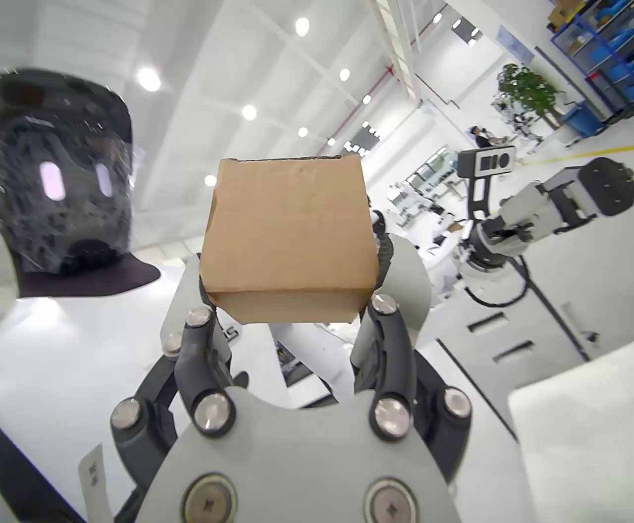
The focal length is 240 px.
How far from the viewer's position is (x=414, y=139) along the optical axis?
628.6 centimetres

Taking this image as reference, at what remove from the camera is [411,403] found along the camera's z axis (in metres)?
0.062

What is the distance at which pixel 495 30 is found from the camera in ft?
10.885

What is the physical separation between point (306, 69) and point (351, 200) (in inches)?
213.52

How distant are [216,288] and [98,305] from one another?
0.643 ft

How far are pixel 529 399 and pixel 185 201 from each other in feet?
17.594

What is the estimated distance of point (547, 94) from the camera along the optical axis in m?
3.448

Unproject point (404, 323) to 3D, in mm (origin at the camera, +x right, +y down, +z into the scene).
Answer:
(35, 25, 85)

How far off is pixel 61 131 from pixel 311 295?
308 mm

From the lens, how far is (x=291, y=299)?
4.20 inches

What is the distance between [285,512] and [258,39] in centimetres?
467.8

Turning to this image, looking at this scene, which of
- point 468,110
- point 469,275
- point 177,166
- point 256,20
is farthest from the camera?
point 468,110

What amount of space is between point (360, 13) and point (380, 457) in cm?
610.9

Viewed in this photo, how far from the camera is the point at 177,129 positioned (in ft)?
11.780

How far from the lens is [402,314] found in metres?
0.086

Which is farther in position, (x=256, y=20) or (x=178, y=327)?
(x=256, y=20)

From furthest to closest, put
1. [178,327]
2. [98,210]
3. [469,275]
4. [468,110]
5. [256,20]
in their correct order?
[468,110], [256,20], [469,275], [98,210], [178,327]

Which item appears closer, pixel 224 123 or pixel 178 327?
pixel 178 327

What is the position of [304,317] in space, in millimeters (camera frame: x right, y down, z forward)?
(-2, 34, 126)

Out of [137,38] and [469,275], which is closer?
[469,275]

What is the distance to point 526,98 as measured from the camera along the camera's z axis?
3.796m

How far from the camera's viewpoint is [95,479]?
0.471 feet

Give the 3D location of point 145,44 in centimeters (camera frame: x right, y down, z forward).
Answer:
(-194.6, -252.8, 269.9)
